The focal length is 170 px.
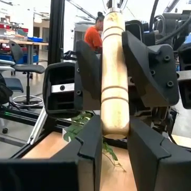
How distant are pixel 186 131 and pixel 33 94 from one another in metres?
2.664

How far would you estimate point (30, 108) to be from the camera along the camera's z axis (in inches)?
99.80

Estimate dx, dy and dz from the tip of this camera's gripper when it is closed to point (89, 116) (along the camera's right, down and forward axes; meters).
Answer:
(-0.029, 0.043, 0.392)

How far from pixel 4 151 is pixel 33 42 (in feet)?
11.437

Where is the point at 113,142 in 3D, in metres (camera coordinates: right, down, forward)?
(0.061, 0.155, 0.566)

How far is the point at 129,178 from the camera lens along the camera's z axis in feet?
1.424

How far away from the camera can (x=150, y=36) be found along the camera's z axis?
0.684 feet

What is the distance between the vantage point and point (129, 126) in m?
0.094

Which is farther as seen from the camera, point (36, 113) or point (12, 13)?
point (12, 13)

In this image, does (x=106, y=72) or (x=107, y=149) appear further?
(x=107, y=149)

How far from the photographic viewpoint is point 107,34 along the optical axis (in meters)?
0.123

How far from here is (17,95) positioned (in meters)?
2.952

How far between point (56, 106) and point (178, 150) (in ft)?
0.514

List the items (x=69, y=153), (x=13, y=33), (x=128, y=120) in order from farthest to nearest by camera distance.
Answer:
(x=13, y=33) > (x=128, y=120) > (x=69, y=153)

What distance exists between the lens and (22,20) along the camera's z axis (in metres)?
4.866

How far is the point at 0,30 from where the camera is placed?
425.4cm

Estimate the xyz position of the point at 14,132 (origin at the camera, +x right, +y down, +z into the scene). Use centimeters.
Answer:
(-99.3, 45.3, 213.3)

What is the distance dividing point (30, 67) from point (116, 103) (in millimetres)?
2770

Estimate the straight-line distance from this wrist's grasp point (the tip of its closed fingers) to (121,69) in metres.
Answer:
0.035

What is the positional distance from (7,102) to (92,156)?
0.730 meters

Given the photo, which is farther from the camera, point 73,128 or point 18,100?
point 18,100

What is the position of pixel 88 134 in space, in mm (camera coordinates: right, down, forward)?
(-3, 18, 78)

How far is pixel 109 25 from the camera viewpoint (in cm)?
12.7

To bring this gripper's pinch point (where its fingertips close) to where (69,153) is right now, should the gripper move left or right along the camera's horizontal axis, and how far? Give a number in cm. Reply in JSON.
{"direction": "left", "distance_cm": 2.3}

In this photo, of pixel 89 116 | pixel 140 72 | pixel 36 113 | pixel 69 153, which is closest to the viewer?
pixel 69 153

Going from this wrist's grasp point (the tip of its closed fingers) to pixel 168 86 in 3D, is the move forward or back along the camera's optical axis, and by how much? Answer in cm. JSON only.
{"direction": "forward", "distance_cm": 3.6}

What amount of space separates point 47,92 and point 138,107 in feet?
0.349
